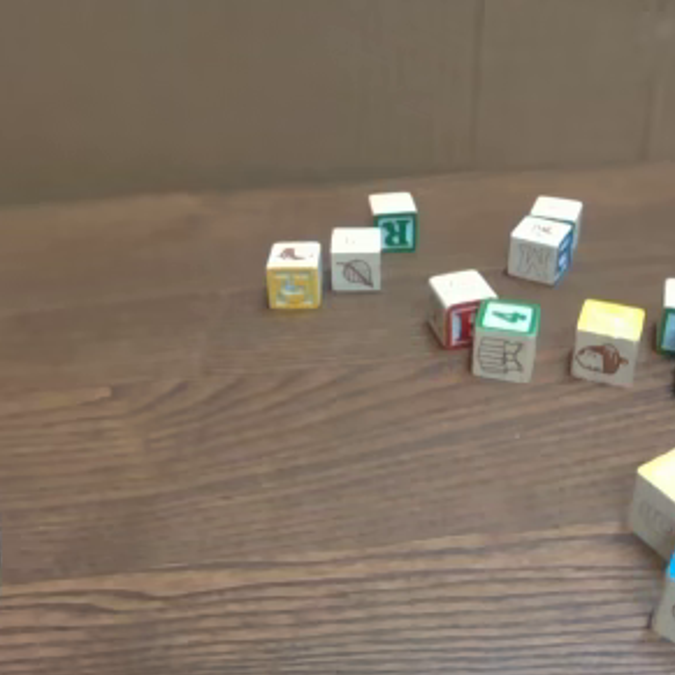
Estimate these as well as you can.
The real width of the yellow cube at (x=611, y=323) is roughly 0.030 m.
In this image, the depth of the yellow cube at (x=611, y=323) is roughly 0.377 m.
